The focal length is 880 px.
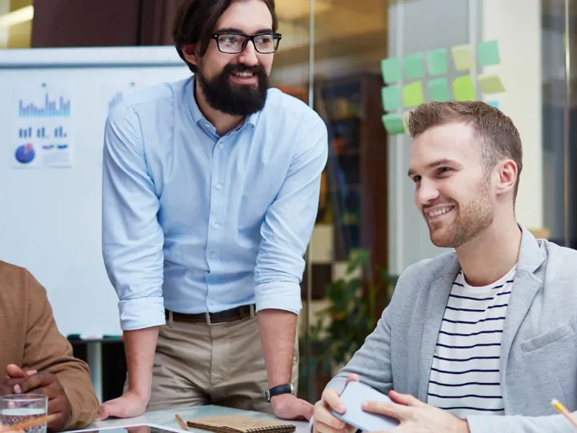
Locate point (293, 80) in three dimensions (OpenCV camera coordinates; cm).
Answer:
(3, -72, 467)

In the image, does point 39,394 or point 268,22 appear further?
point 268,22

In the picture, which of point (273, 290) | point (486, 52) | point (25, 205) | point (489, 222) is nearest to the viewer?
point (489, 222)

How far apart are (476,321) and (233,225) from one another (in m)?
0.83

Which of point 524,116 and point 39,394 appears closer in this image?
point 39,394

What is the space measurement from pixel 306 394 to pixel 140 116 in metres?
2.72

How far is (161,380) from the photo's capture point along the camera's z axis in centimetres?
232

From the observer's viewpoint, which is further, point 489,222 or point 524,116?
point 524,116

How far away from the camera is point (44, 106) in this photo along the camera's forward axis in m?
3.42

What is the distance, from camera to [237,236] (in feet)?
7.74

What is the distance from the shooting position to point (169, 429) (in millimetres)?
1785

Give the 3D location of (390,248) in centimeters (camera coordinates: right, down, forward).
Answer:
(53, 17, 449)

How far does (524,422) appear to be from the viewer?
1.46 meters

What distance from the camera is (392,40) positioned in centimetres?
447

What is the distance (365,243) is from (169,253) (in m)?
2.32

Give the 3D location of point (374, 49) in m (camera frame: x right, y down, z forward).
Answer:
(0.44, -0.86, 4.52)

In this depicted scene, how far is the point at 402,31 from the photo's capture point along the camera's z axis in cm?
445

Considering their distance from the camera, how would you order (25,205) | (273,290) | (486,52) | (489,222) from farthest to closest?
(486,52) → (25,205) → (273,290) → (489,222)

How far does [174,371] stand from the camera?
2332 millimetres

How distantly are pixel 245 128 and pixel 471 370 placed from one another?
3.24 feet

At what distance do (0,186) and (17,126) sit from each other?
0.77 feet

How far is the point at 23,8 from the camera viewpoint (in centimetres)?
444

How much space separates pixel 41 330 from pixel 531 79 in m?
2.85
